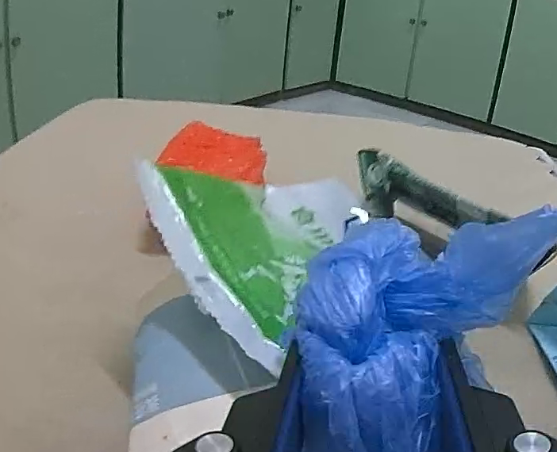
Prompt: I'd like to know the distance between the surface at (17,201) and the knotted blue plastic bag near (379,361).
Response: roughly 0.332 metres

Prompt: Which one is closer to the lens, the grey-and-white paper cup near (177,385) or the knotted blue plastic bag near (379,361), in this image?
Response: the knotted blue plastic bag

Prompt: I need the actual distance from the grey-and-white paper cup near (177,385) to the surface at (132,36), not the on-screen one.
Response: roughly 1.689 metres

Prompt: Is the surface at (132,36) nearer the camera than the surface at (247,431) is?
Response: no

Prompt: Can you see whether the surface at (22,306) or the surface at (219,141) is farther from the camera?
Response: the surface at (219,141)

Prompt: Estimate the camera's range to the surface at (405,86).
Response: roughly 2.369 metres

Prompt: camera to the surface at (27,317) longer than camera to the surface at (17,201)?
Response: no

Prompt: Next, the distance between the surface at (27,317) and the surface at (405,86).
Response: roughly 2.399 metres

